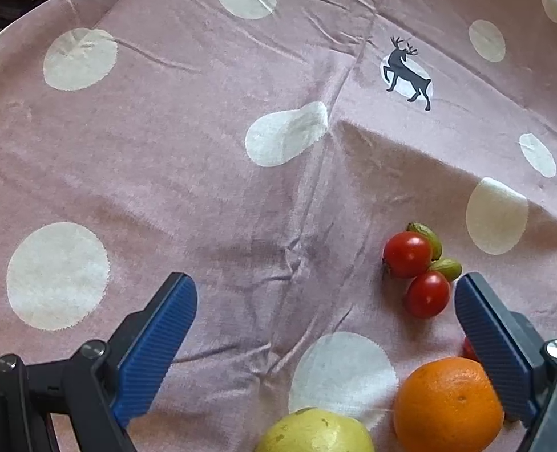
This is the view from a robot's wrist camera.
**From where the camera stands, is point (509, 434) or point (154, 27) closer?**
point (509, 434)

**From where the camera stands, is point (341, 106) or point (99, 326) closer?**
point (99, 326)

**From where the camera stands, is point (39, 287) or point (306, 53) closer?**
point (39, 287)

**What is the distance between the camera and point (309, 336)?**
0.187 m

**how far is it point (341, 106) to point (154, 27)**
0.186 m

